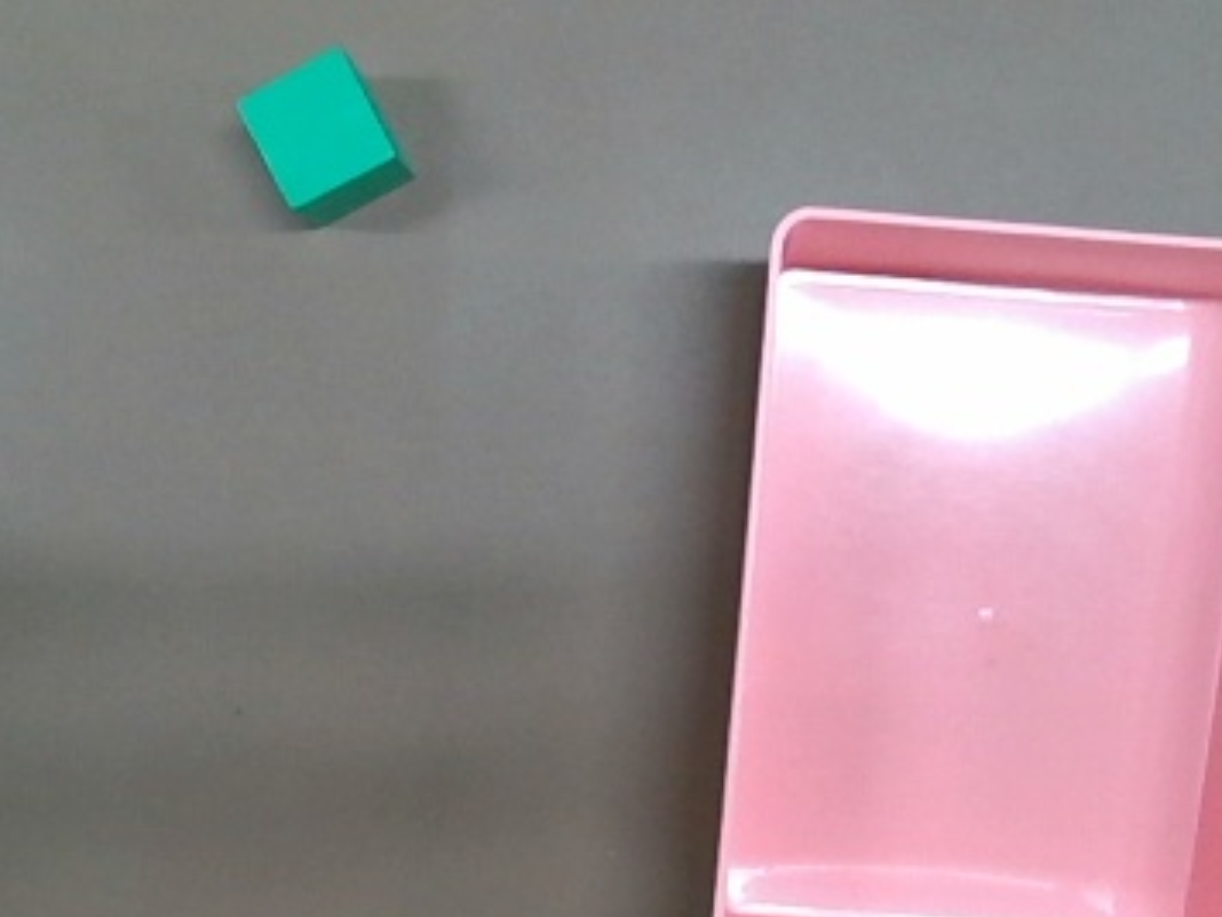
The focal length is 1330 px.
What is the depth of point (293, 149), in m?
0.534
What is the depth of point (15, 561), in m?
0.612
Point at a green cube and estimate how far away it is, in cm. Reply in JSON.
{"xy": [317, 125], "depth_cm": 53.1}
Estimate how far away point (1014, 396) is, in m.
0.587
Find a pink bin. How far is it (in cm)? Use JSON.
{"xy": [1072, 492], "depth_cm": 59.3}
